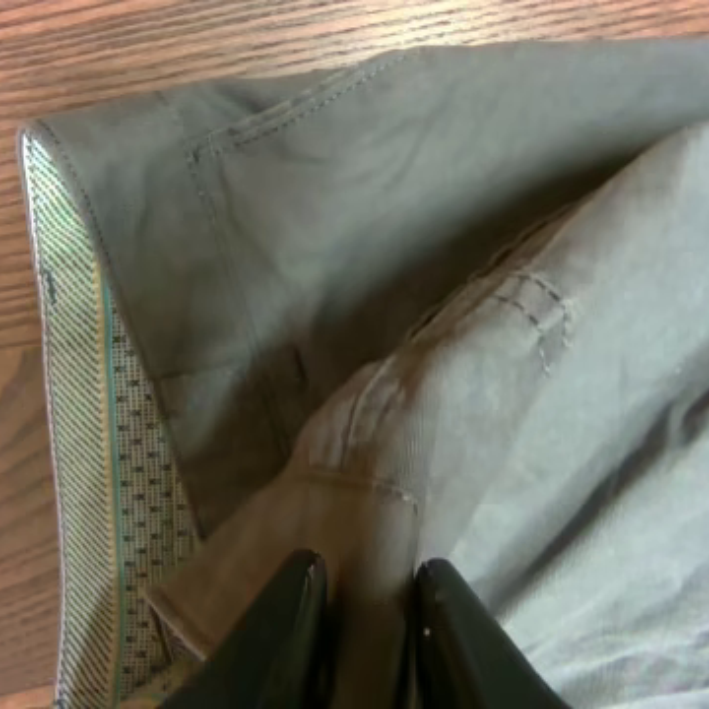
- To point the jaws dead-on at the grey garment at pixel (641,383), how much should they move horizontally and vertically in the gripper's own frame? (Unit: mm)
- 89 mm to the right / 30 mm down
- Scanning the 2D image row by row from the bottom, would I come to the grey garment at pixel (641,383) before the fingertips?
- No
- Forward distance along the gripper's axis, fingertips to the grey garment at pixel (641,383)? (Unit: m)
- Roughly 0.117 m
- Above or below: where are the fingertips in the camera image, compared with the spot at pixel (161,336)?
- Below
